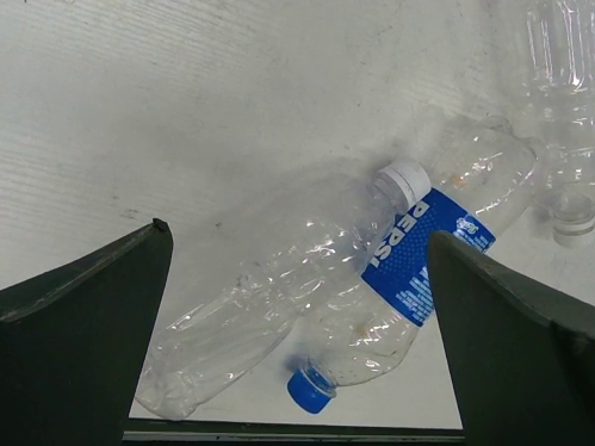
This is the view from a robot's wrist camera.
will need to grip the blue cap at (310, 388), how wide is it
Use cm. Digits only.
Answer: 2.9
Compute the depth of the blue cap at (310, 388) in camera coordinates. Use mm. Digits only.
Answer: 311
